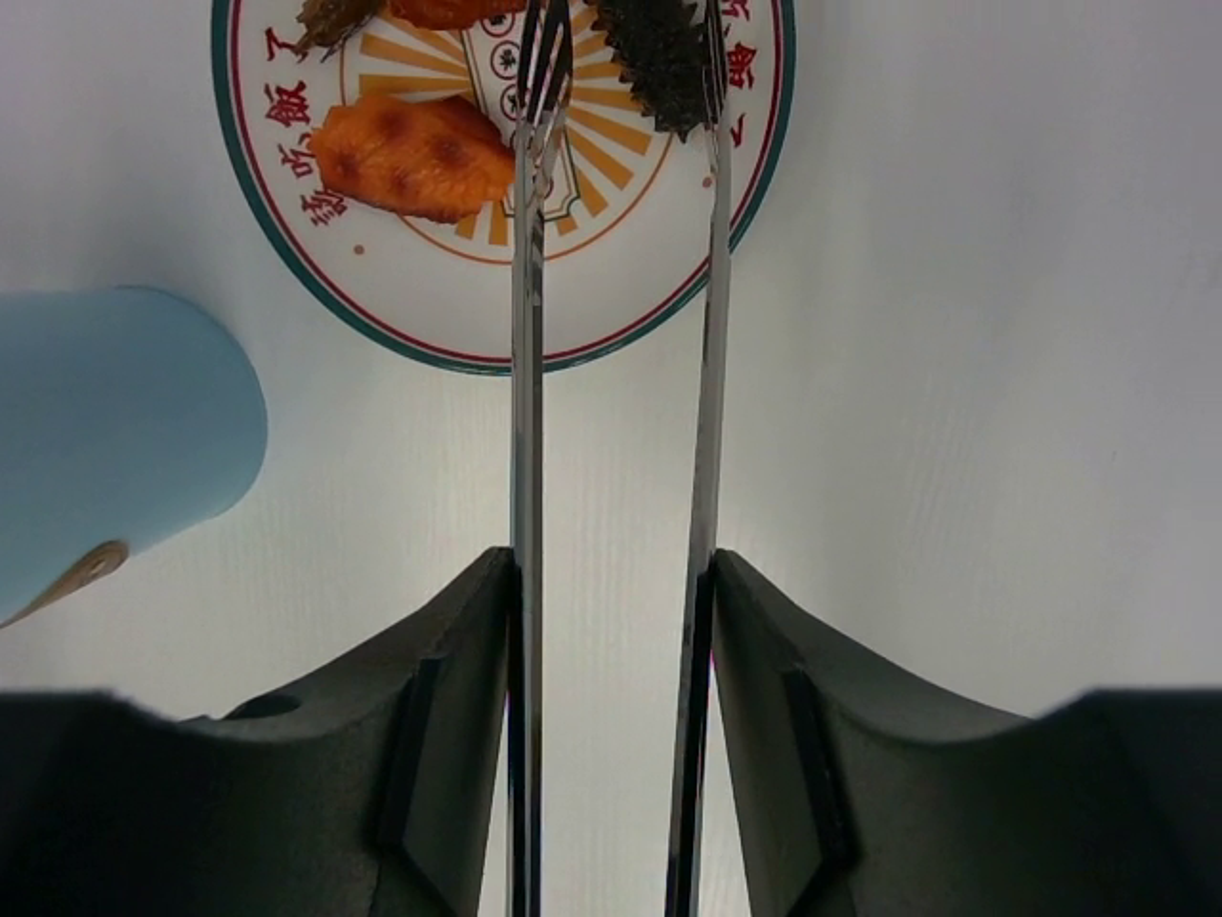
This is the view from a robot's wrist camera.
The span of the food at (430, 161) from edge to edge is 36 mm.
Physically, the food at (430, 161) is about 73 mm in length.
